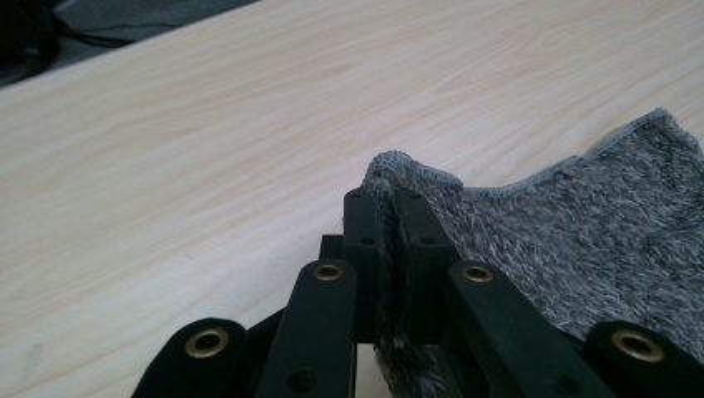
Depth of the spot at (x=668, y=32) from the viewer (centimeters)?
27.1 centimeters, roughly.
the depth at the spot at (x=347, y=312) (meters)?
It's roughly 0.062 meters from the lens.
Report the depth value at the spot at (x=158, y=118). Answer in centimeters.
I'd estimate 25.1 centimeters.
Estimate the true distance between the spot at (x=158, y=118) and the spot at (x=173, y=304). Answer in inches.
About 5.3 inches apart.
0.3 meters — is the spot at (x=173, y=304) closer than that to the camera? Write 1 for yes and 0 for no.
1
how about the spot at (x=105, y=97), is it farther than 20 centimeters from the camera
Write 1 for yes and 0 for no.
1
